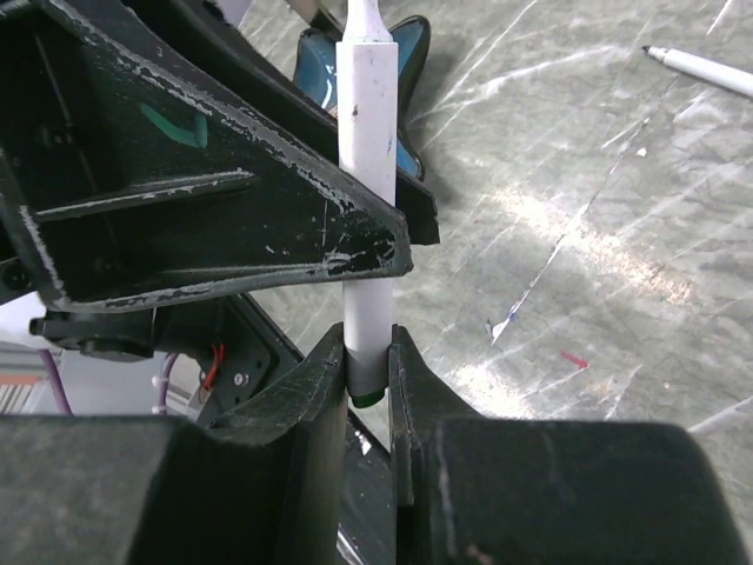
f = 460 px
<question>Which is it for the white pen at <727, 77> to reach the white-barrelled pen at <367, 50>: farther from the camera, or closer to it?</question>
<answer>Closer</answer>
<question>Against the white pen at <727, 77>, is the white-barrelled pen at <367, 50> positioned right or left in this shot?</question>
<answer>Left</answer>
